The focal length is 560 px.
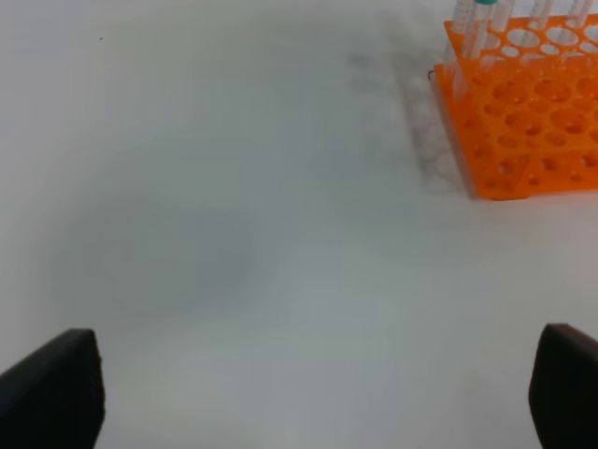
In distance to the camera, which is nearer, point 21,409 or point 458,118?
point 21,409

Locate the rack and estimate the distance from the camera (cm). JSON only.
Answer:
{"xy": [532, 112], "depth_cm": 39.8}

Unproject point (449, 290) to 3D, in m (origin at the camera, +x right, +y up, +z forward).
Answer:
(0.094, -0.040, 0.368)

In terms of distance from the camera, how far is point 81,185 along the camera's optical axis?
1.351 ft

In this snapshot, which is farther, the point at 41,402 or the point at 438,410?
the point at 438,410

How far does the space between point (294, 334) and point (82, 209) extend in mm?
177

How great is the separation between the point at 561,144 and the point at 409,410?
8.29 inches

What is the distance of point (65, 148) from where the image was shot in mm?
434

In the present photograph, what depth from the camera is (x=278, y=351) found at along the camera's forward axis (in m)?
0.340

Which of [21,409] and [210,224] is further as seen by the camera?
[210,224]

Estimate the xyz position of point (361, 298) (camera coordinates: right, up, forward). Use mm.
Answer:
(36, -45, 362)

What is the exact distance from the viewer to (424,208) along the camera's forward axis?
0.407 m

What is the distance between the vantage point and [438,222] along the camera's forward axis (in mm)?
400

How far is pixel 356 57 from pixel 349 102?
2.34 inches

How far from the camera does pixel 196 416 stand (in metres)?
0.315

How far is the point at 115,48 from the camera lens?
507 millimetres

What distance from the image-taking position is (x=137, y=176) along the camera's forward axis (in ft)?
1.370

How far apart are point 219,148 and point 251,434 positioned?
21.7 centimetres
